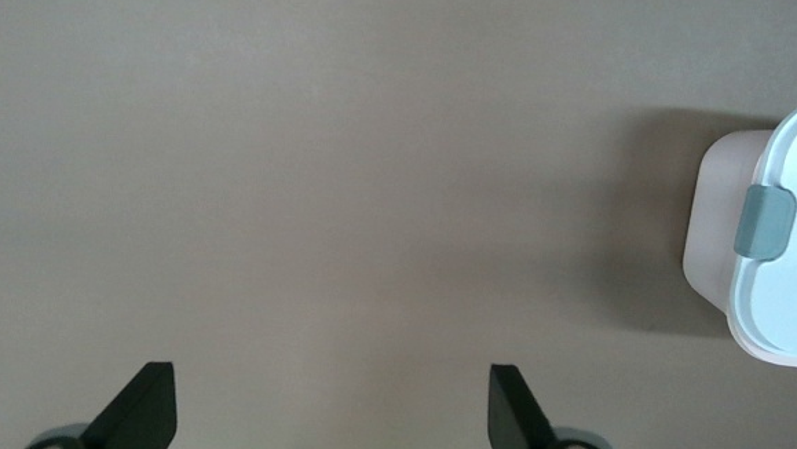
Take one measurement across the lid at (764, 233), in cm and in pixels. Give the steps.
Real size ~ 19.3 cm
Edges: (764, 150), (764, 360)
Size in the image = 360 - 150 = 210 px
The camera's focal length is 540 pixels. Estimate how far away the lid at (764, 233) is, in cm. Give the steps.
Depth = focal length * real size / size in the image = 540 * 19.3 / 210 = 49.6 cm
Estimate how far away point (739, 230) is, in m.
0.473
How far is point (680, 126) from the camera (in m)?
0.600
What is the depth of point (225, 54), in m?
0.604
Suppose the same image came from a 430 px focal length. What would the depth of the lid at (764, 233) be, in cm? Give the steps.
Depth = focal length * real size / size in the image = 430 * 19.3 / 210 = 39.5 cm
